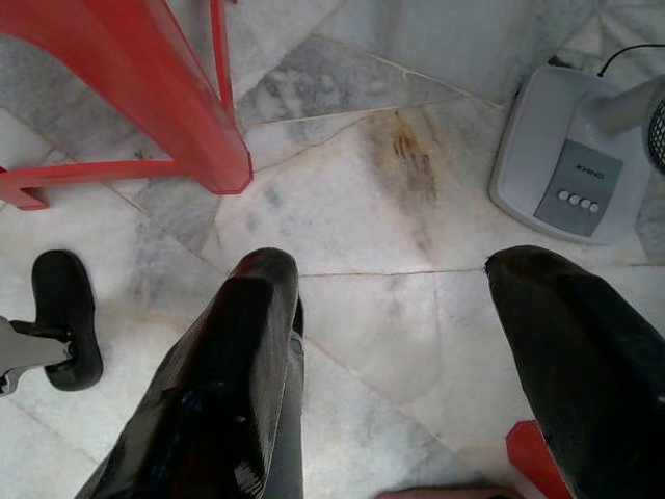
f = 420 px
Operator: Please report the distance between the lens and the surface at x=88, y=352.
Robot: I'd estimate 58.0 centimetres.
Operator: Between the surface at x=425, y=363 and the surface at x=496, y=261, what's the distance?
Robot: About 58.5 centimetres, straight-line.
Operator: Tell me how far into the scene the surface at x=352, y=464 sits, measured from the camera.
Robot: 62.9 centimetres, roughly.
